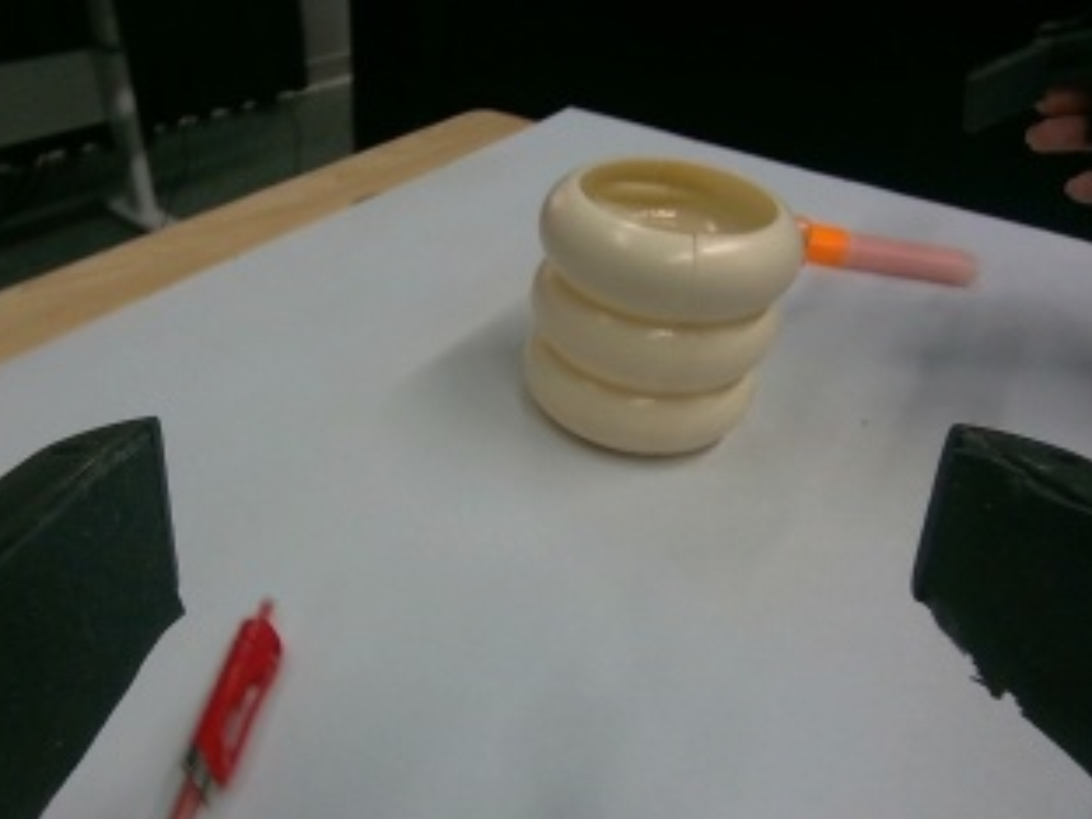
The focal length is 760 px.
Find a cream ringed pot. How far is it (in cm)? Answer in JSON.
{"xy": [670, 239], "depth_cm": 26.8}
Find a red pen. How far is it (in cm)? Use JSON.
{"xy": [253, 656], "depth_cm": 22.9}
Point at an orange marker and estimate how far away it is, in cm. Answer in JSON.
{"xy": [841, 250], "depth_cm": 47.7}
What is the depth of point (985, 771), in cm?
22.3
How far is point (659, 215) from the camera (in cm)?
34.1
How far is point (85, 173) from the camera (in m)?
2.039
